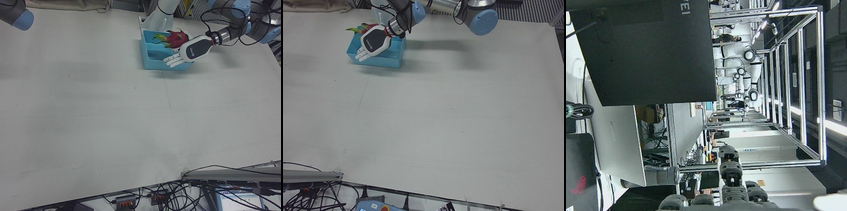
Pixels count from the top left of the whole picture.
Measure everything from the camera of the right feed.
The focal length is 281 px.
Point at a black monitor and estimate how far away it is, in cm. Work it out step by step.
Pixel: (648, 33)
Opposite edges: (580, 46), (711, 39)
Size in the image = √((711 - 580)² + (46 - 39)²) = 131 px
Physical size ≈ 32.4 cm
Distance = focal length · physical size / size in the image = 281 · 32.4 / 131 = 69.5 cm
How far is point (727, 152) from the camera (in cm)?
24.2
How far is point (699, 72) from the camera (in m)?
0.679
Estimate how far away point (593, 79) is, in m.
0.729
